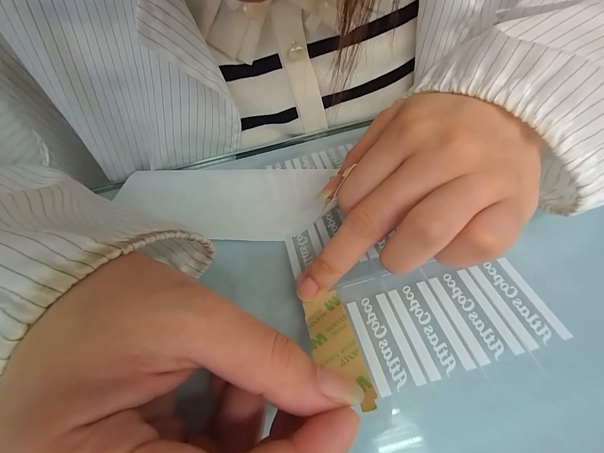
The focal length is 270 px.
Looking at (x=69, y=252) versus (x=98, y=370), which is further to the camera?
(x=69, y=252)

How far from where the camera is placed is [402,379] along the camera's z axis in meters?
0.114

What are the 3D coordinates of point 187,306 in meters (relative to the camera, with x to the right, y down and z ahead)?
(-0.037, 0.026, 0.087)

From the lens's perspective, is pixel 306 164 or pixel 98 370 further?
pixel 306 164

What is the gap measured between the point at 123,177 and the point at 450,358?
10.39 inches

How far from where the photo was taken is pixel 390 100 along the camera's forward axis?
0.231 metres

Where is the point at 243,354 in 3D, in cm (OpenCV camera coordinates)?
(-1.8, 3.9, 8.2)

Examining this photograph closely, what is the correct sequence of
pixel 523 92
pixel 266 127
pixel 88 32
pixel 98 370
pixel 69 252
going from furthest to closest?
pixel 266 127 > pixel 88 32 > pixel 523 92 > pixel 69 252 > pixel 98 370

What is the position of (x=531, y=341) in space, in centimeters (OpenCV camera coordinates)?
(9.9, 4.9, 11.6)

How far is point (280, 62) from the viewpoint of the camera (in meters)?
0.202

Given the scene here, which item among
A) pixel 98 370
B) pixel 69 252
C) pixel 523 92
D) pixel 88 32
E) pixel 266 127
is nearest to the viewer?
pixel 98 370

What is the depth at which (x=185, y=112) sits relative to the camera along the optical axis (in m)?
0.206

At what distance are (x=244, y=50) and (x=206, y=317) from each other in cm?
18.0

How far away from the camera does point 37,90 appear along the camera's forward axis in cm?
18.8

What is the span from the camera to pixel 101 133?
198mm

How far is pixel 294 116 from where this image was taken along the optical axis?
0.221 meters

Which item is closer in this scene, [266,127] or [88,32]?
[88,32]

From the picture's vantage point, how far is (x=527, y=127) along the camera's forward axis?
0.400 feet

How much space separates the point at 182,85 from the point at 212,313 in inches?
6.86

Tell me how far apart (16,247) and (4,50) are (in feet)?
0.530

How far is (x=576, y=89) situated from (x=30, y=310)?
0.216 meters

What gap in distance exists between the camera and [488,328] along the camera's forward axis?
0.397ft

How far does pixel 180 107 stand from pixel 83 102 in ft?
0.194
